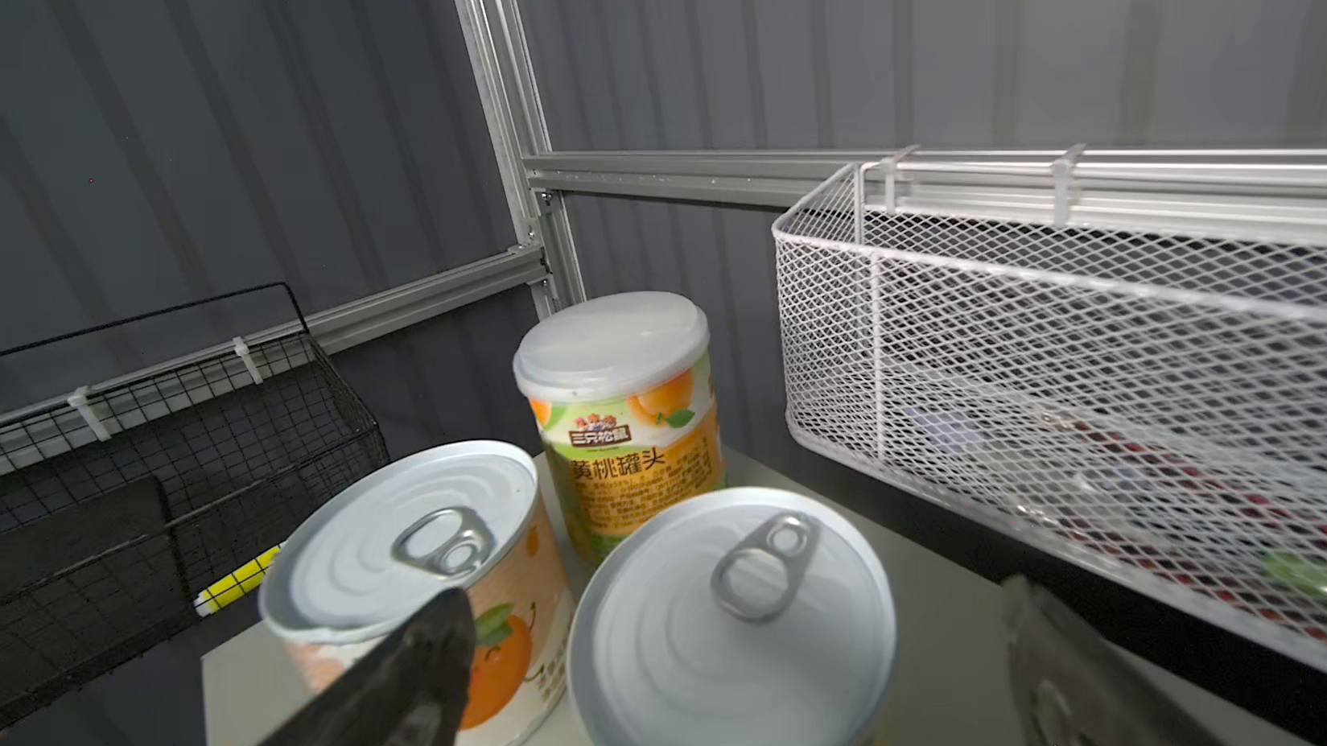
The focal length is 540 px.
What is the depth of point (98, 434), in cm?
38.5
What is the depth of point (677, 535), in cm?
15.1
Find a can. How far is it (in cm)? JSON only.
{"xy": [731, 652], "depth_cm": 11.7}
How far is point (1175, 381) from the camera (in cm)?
16.1
